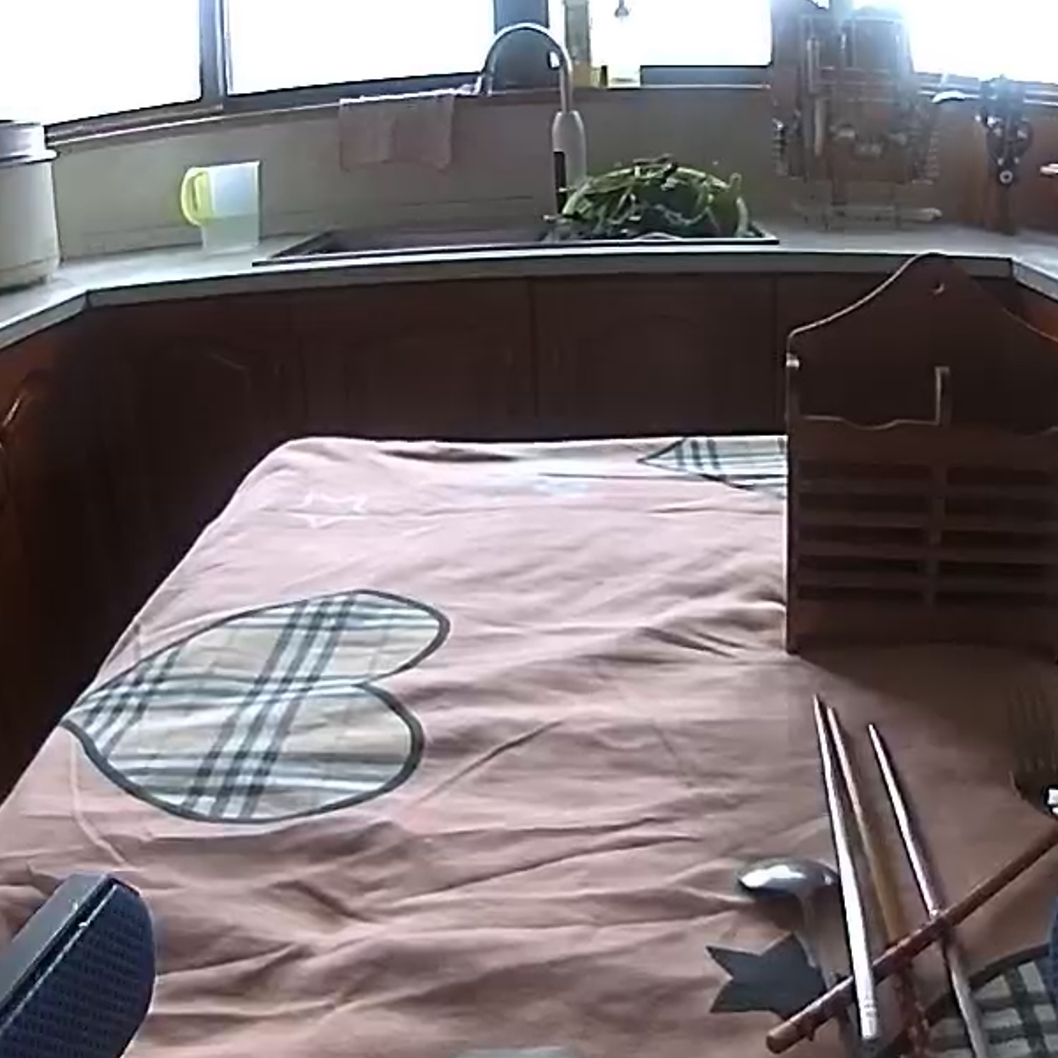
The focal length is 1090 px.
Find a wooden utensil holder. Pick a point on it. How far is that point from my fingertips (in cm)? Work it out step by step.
Where the fingertips would meet: at (592, 845), depth: about 13.1 cm
Wooden utensil holder: at (935, 427), depth: about 47.5 cm
Forward = object depth - fingertip depth = 47.5 - 13.1 = 34.4 cm
Right of the fingertips: about 15.5 cm
Down from the fingertips: about -9.6 cm
Distance = sqrt(forward^2 + right^2 + down^2) = sqrt(34.4^2 + 15.5^2 + (-9.6)^2) = 38.9 cm
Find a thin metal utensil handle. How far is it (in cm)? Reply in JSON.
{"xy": [916, 856], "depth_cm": 36.9}
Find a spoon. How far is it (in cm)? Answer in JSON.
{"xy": [799, 887], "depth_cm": 35.7}
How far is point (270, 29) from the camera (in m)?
2.102
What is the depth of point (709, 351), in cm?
158.3
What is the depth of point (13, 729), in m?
1.365
